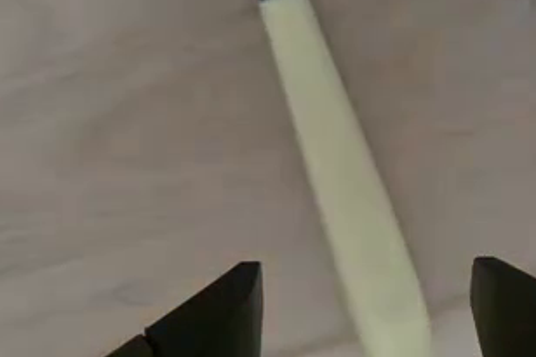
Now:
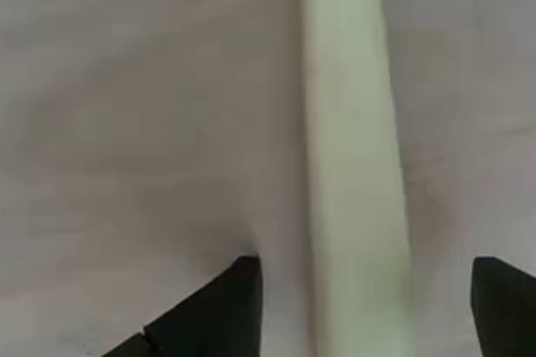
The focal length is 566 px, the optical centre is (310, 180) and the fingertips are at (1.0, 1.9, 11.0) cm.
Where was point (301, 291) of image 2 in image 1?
[322, 245]
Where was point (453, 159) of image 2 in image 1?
[414, 155]
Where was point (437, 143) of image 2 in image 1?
[401, 145]
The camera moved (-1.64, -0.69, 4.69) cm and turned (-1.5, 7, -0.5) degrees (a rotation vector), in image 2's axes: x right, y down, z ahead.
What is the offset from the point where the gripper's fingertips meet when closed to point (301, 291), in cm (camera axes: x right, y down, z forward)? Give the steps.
In image 1: (322, 245)
Lens distortion: small
Without the rotation = (322, 245) rotated by (1.5, -7, 0.5) degrees = (252, 230)
Parallax in y = 230 - 291 = -61 px
Pixels from centre = 230 - 180 = 50 px
Depth = (focal length * move down - pixels from centre * move ahead) / parallax = (566 * (-0.69) - 50 * 4.69) / (-61) = (-390.54 - 234.5) / (-61) = -625.04 / (-61) = 10.2 cm
Right of the camera = (x - centre x) * depth / focal length = (301 - 310) * 10.2 / 566 = -0.2 cm
Down from the camera = (y - centre y) * depth / focal length = (291 - 180) * 10.2 / 566 = 2.0 cm
Offset = (right, down, depth) - fingertips = (-0.2, 2.0, 10.2) - (1.0, 1.9, 11.0) = (-1.2, 0.1, -0.8) cm
If I closed now, would that point be between the fingertips? yes
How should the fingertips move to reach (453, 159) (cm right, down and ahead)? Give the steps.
In image 1: (414, 155)
Lens distortion: small
Without the rotation = (414, 155) rotated by (1.5, -7, 0.5) degrees = (344, 141)
Parallax in x = 344 - 453 = -109 px
Pixels from centre = 344 - 310 = 34 px
Depth = (focal length * move right - pixels from centre * move ahead) / parallax = (566 * (-1.64) - 34 * 4.69) / (-109) = (-928.24 - 159.46) / (-109) = -1087.7 / (-109) = 10.0 cm
Right of the camera = (x - centre x) * depth / focal length = (453 - 310) * 10.0 / 566 = 2.5 cm
Down from the camera = (y - centre y) * depth / focal length = (159 - 180) * 10.0 / 566 = -0.4 cm
Offset = (right, down, depth) - fingertips = (2.5, -0.4, 10.0) - (1.0, 1.9, 11.0) = (1.5, -2.3, -1.0) cm
If I closed now, would that point be between the fingertips? no
